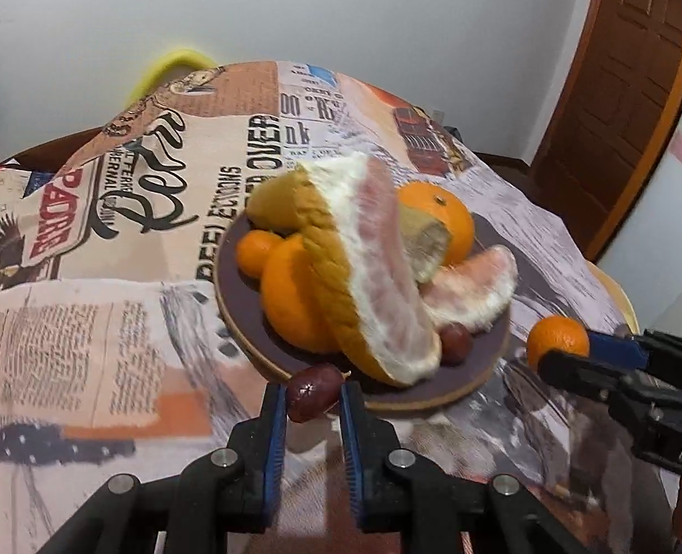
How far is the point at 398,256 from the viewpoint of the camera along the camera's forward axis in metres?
0.146

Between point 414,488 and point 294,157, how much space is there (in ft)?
1.258

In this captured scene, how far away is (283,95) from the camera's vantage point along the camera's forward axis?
0.471 m

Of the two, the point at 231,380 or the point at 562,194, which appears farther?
the point at 562,194

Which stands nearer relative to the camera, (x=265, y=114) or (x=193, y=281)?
(x=193, y=281)

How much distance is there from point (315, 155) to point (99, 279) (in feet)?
0.959

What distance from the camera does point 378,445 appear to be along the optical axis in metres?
0.081

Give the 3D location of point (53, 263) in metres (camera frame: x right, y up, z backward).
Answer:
(-0.194, 0.014, -0.172)

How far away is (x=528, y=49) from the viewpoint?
143.1 centimetres

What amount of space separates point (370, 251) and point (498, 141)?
7.354ft

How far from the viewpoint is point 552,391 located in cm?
18.0

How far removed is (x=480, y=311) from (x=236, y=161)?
30.6cm

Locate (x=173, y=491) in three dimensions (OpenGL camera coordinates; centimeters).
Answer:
(-3.9, -5.0, -6.1)

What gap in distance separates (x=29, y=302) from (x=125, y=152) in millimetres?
221

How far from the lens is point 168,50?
969 mm

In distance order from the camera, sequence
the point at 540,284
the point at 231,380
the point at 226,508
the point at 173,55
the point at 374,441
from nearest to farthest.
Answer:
1. the point at 226,508
2. the point at 374,441
3. the point at 231,380
4. the point at 540,284
5. the point at 173,55

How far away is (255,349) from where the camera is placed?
0.518 feet

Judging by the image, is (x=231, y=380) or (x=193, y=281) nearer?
(x=231, y=380)

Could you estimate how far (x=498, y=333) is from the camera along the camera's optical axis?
19.7 centimetres

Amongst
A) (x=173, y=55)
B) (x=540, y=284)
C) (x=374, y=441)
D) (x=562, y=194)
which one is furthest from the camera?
(x=562, y=194)

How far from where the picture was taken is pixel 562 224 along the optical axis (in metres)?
0.381

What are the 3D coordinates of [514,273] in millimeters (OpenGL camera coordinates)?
(118, 4, -212)

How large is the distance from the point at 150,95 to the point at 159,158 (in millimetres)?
289
